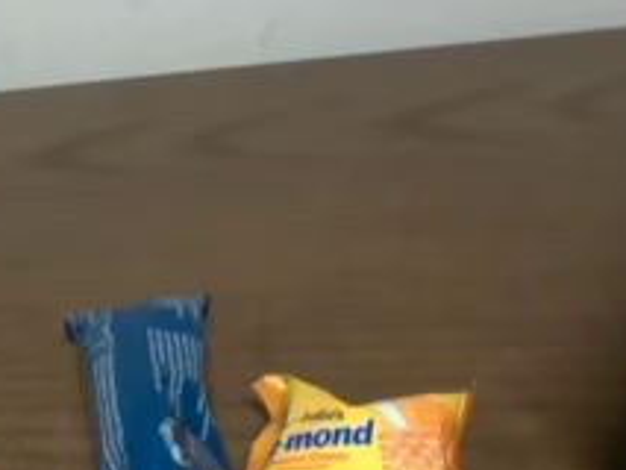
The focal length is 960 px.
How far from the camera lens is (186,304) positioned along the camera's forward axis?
34.8cm

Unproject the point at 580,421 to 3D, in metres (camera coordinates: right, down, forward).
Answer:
(0.088, 0.063, 0.350)

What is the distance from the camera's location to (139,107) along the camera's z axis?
0.56m

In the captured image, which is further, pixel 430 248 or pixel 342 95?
pixel 342 95

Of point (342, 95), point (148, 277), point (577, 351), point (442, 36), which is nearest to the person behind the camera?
point (577, 351)

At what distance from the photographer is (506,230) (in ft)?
1.47

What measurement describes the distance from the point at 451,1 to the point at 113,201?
0.27m

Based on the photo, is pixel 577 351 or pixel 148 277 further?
pixel 148 277

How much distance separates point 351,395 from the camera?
14.03 inches

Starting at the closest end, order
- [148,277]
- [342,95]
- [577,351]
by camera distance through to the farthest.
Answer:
[577,351] → [148,277] → [342,95]

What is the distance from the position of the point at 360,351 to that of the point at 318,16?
0.30 metres

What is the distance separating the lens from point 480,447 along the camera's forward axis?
337 mm

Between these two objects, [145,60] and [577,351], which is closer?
[577,351]

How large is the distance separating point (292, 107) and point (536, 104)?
0.432 ft

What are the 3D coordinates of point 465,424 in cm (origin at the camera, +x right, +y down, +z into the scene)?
(5.0, 6.5, 34.6)

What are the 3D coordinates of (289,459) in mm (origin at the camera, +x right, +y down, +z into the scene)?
(-8, 67, 293)

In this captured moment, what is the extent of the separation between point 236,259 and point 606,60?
293 mm

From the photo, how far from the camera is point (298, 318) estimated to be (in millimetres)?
394

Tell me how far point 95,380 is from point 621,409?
0.591 ft

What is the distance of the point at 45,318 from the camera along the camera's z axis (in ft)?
1.28

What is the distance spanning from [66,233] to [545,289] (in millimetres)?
212

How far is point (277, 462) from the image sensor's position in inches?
11.53

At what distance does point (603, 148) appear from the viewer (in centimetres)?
51.4
